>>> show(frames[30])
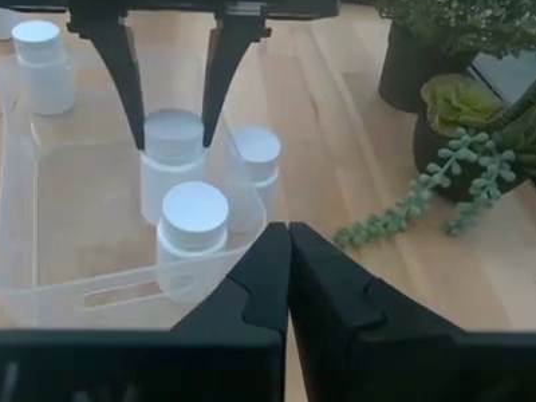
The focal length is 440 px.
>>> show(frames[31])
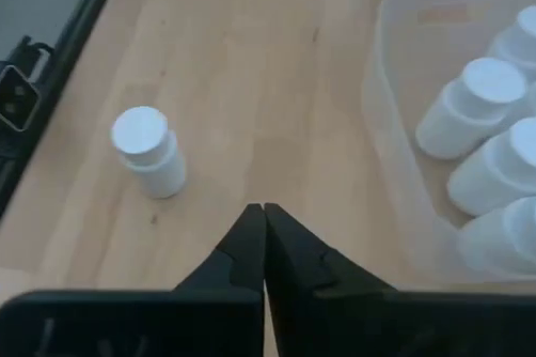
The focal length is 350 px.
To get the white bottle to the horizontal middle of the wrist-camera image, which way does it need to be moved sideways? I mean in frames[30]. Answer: right
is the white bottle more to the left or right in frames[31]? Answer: left
